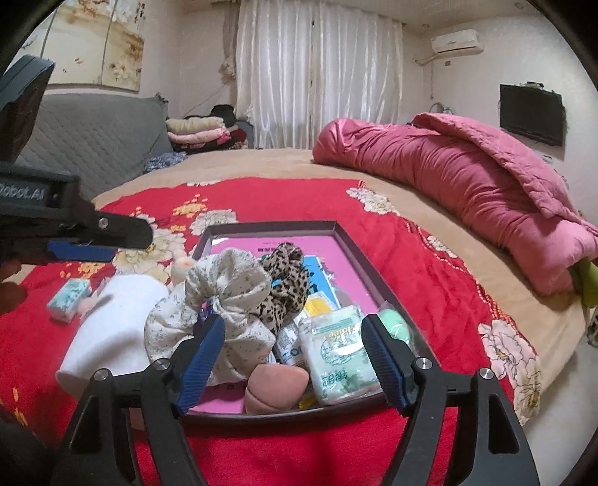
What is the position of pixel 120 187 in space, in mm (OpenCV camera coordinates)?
(-822, -321, 821)

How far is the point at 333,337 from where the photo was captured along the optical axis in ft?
0.537

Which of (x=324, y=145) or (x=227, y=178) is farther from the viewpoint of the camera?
(x=324, y=145)

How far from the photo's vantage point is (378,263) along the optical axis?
1.092ft

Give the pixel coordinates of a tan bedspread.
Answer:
(284, 165)

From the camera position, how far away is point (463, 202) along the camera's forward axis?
50.8cm

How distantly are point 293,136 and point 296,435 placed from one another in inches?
116.30

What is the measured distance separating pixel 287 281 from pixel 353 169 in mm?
985

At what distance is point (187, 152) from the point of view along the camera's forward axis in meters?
1.680

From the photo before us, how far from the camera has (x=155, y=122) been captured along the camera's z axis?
1290 millimetres

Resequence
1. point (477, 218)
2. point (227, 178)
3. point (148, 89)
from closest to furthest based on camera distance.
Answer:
point (477, 218)
point (227, 178)
point (148, 89)

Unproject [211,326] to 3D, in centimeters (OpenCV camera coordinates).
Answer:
(-4.0, 3.3, 10.1)

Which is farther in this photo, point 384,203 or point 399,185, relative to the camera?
point 399,185

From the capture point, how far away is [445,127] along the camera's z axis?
57.2 cm

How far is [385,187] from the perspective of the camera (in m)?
0.777

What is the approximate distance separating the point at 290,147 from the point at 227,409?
9.610 ft

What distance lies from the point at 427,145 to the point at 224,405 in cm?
88.7

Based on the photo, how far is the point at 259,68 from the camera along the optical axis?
2034mm
